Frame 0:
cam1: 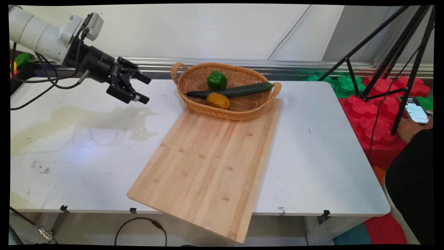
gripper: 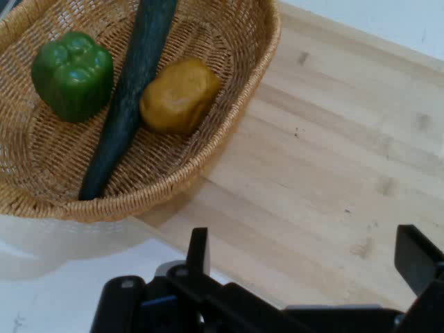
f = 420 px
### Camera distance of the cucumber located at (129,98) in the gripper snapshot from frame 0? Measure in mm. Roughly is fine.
About 423 millimetres

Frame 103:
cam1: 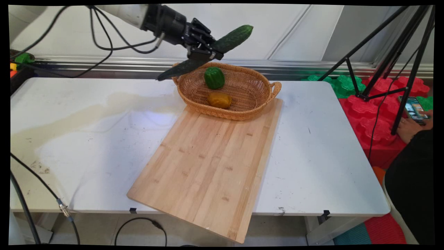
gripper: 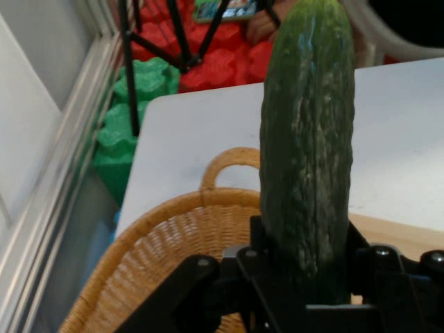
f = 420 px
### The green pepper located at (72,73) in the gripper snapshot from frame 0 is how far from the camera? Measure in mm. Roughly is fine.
About 386 millimetres

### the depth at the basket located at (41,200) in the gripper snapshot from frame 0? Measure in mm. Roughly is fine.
About 342 millimetres

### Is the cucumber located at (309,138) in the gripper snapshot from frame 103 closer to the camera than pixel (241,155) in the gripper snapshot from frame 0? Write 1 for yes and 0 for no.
1

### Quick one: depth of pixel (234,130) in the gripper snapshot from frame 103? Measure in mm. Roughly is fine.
About 687 millimetres

